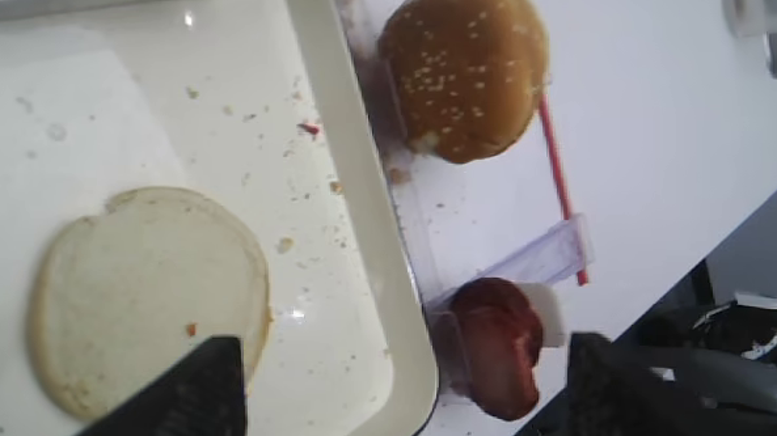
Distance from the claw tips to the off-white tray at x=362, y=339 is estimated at twenty-one centimetres.
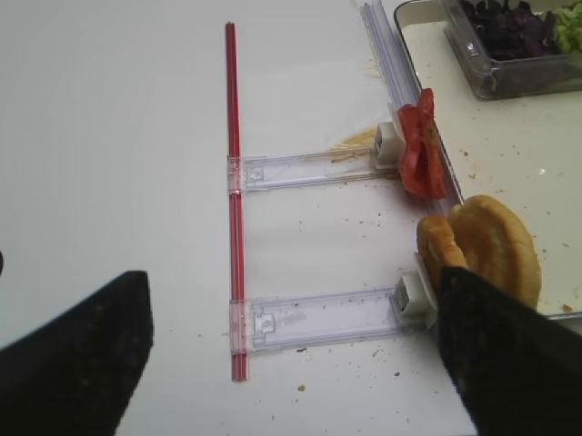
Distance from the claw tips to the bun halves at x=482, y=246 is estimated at twenty centimetres.
